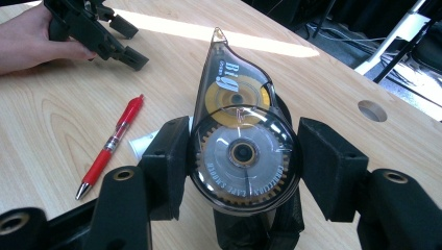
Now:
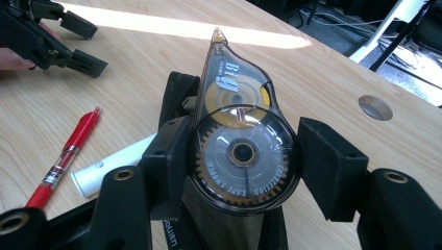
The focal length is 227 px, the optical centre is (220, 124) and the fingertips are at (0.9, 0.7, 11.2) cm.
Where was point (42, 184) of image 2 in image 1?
[104, 149]
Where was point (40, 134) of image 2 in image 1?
[96, 113]
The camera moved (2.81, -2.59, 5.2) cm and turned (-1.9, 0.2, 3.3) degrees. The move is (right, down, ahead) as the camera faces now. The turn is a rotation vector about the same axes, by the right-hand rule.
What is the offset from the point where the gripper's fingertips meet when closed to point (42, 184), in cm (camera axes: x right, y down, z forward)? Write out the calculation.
In image 1: (104, 149)
Lens distortion: small
Without the rotation = (104, 149) rotated by (1.9, -0.2, -3.3) degrees = (105, 148)
Disparity in x = 105 - 42 = 63 px
Pixels from centre = 105 - 220 = -115 px
Depth = (focal length * move right - pixels from centre * move ahead) / disparity = (227 * 2.81 - (-115) * 5.2) / 63 = (637.87 - (-598)) / 63 = 1235.87 / 63 = 19.6 cm
Right of the camera ~ -15.5 cm
Down from the camera ~ 5.3 cm
Offset = (right, down, depth) - fingertips = (-15.5, 5.3, 19.6) - (0.9, 0.7, 11.2) = (-16.4, 4.6, 8.4) cm
Would closing now pinch that exact spot? no
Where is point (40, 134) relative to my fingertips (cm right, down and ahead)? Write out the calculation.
In image 1: (96, 113)
Lens distortion: small
Without the rotation = (96, 113) rotated by (1.9, -0.2, -3.3) degrees = (94, 113)
Disparity in x = 94 - 40 = 54 px
Pixels from centre = 94 - 220 = -126 px
Depth = (focal length * move right - pixels from centre * move ahead) / disparity = (227 * 2.81 - (-126) * 5.2) / 54 = (637.87 - (-655.2)) / 54 = 1293.07 / 54 = 23.9 cm
Right of the camera ~ -19.2 cm
Down from the camera ~ 1.1 cm
Offset = (right, down, depth) - fingertips = (-19.2, 1.1, 23.9) - (0.9, 0.7, 11.2) = (-20.1, 0.4, 12.7) cm
Would closing now pinch that exact spot? no
